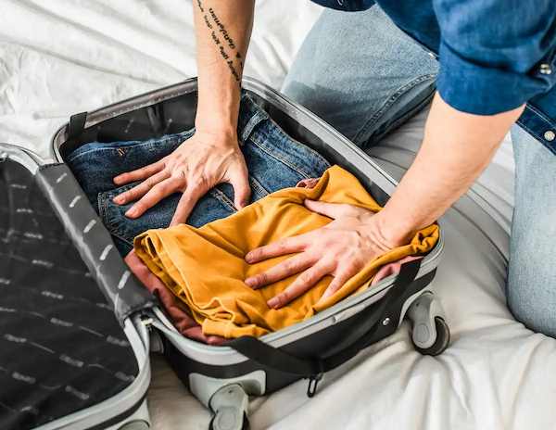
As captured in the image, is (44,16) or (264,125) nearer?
(264,125)

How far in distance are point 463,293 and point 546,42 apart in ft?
1.36

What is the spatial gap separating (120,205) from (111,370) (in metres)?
0.31

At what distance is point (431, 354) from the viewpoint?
900mm

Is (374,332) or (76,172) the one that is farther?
(76,172)

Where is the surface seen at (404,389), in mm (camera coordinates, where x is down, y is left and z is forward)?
(222, -161, 843)

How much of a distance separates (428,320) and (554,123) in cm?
31

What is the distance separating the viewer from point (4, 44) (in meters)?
1.27

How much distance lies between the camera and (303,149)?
1.03m

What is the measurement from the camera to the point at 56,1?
4.48 feet

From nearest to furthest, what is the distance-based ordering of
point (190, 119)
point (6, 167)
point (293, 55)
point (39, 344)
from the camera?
point (39, 344), point (6, 167), point (190, 119), point (293, 55)

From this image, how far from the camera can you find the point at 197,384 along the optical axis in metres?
0.78

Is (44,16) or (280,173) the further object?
(44,16)

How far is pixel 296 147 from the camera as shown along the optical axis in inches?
40.5

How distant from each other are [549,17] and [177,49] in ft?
2.75

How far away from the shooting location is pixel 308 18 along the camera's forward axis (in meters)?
1.41

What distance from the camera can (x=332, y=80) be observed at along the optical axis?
1.18 m

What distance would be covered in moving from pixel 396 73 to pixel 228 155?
1.15ft

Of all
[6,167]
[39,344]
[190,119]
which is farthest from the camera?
[190,119]

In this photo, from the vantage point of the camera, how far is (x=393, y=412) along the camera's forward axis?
82 cm

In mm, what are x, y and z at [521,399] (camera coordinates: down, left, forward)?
(236, -311, 846)

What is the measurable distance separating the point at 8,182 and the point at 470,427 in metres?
0.70

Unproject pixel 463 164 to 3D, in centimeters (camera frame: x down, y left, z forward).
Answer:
(-6, -21, 73)
